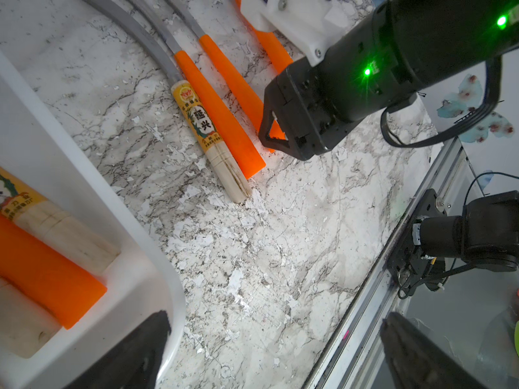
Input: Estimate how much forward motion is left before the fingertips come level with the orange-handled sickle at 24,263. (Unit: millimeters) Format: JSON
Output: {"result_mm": 48}
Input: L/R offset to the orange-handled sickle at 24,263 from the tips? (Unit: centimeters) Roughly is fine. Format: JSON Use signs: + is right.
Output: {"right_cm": -16}
